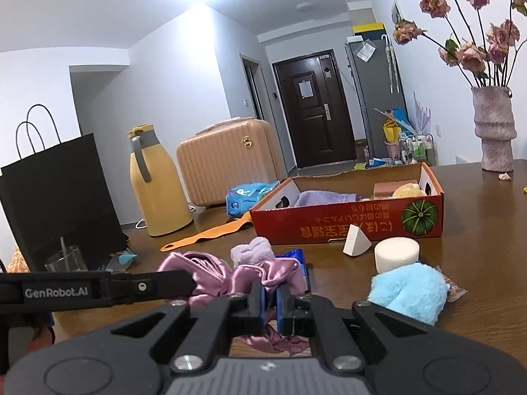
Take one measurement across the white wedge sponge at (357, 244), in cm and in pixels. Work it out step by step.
Real size ≈ 4.0 cm
Opposite edges: (354, 256), (362, 230)
Apparent size = √((362 − 354)² + (256 − 230)²) = 27 px
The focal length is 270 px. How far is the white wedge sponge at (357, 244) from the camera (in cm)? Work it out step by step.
Depth = focal length × real size / apparent size = 270 × 4.0 / 27 = 40.0 cm
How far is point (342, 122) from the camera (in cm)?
455.2
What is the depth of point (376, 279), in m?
0.275
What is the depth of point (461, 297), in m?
0.235
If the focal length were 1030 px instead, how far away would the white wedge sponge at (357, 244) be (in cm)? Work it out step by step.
Depth = focal length × real size / apparent size = 1030 × 4.0 / 27 = 152.6 cm
